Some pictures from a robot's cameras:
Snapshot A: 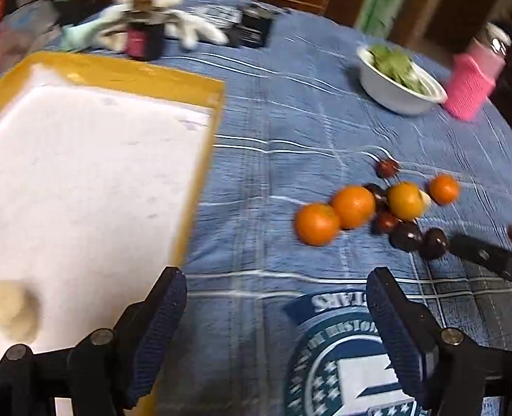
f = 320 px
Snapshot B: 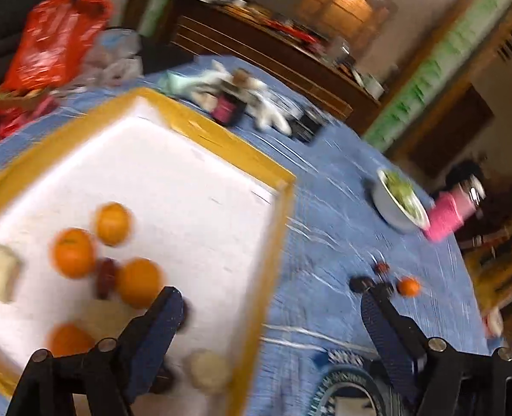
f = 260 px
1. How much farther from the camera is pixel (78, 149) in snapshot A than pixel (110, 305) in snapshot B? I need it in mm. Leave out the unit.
87
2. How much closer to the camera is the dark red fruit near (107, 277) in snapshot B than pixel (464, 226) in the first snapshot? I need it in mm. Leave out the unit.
139
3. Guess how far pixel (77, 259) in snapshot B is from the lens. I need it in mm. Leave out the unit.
148
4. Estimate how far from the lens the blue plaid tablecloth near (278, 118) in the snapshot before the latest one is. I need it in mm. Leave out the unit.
336
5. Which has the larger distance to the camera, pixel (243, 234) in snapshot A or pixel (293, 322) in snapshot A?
pixel (243, 234) in snapshot A
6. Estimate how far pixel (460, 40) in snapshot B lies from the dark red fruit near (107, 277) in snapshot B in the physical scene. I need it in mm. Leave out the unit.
1642
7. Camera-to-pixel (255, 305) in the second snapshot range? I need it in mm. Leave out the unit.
205
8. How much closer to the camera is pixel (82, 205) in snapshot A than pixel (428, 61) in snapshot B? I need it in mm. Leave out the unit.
798
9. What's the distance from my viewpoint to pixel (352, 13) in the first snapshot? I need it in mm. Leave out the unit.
1064
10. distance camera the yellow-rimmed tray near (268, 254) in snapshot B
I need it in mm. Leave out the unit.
247
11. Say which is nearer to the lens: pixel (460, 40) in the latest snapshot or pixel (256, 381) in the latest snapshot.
pixel (256, 381) in the latest snapshot
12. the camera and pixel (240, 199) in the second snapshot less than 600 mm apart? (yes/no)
yes
